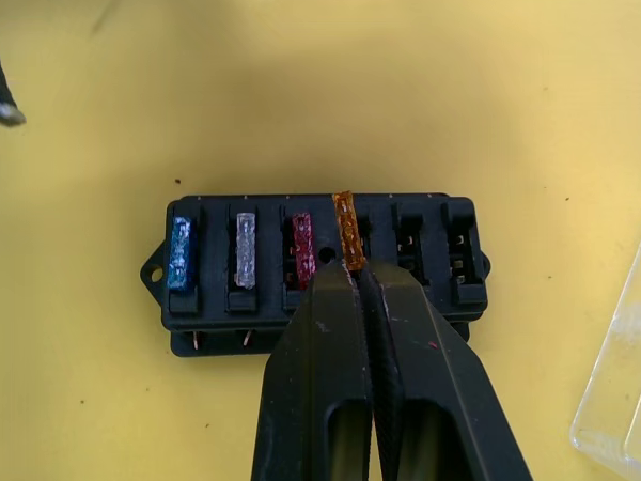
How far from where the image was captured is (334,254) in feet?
0.405

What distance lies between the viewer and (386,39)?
0.170m

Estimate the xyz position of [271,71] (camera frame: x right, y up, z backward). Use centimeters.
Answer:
(-1.9, 6.5, -16.1)

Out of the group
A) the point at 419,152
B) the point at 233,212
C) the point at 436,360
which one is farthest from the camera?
the point at 419,152

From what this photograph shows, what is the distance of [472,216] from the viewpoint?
127 mm

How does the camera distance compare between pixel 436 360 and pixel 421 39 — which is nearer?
pixel 436 360

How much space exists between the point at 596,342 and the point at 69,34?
0.220m

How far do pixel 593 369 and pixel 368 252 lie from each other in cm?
8.9

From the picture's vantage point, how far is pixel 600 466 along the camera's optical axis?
0.434 feet

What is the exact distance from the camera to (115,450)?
0.393 feet

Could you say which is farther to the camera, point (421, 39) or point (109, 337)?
point (421, 39)

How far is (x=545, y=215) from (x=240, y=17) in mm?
141

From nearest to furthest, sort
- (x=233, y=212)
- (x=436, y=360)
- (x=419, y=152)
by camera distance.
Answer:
(x=436, y=360) → (x=233, y=212) → (x=419, y=152)

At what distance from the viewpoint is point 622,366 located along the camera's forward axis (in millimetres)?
140

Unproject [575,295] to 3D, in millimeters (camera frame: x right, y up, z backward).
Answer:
(90, -19, -148)

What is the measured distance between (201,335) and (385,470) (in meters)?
0.075

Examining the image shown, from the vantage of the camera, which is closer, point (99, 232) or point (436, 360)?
point (436, 360)

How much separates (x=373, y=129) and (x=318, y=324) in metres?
0.108

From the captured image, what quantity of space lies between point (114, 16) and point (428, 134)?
130 millimetres

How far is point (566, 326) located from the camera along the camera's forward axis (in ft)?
0.474

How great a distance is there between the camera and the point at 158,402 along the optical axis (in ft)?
0.407

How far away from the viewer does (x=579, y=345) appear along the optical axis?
0.468 ft

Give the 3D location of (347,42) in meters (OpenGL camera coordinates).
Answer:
(0.011, 0.080, -0.168)
